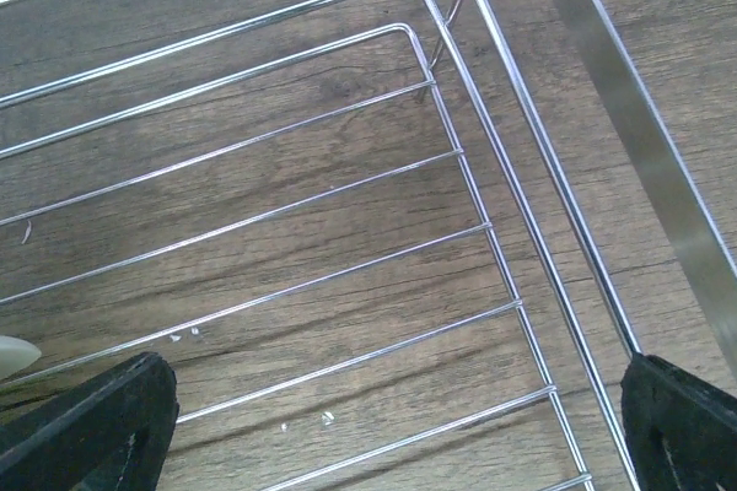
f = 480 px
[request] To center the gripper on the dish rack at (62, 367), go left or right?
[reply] Left, no doubt.
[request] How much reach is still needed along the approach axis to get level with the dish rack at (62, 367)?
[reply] 7.4cm from the fingertips.
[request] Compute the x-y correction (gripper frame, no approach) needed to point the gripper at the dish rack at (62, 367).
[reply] The gripper should go 13.6cm left and 6.8cm down.
